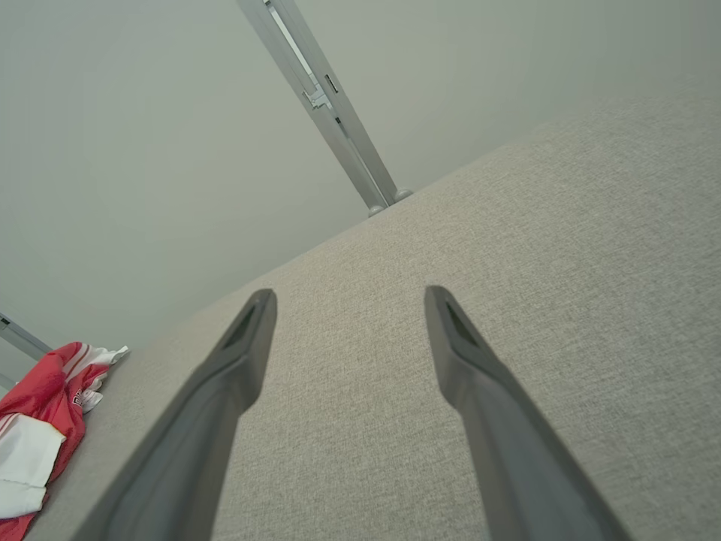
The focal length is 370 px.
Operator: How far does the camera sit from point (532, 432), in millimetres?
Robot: 68 millimetres.
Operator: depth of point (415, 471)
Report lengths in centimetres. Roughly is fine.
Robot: 20 centimetres.
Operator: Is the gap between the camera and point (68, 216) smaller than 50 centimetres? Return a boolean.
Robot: False
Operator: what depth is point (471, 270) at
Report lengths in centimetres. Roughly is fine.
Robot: 29 centimetres.
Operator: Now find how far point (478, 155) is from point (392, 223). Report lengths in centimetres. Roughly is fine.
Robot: 42 centimetres.
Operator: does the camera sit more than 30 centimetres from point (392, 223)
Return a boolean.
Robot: True
